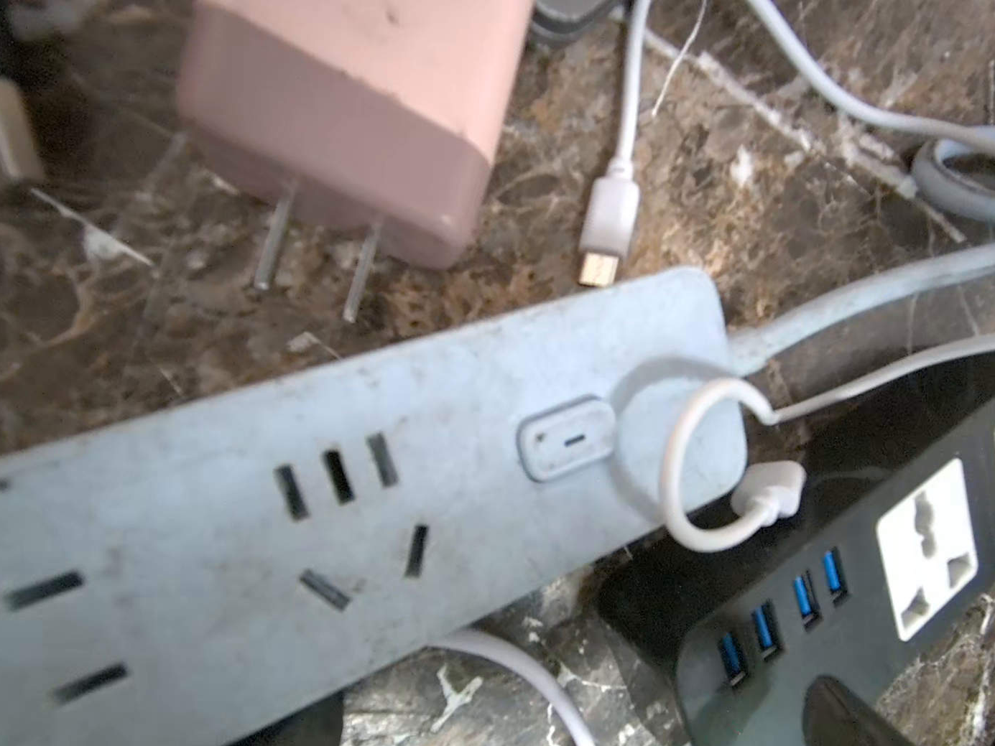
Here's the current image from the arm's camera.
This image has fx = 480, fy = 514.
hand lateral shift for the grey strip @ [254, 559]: 0.043 meters to the left
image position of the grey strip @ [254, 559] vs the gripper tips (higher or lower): higher
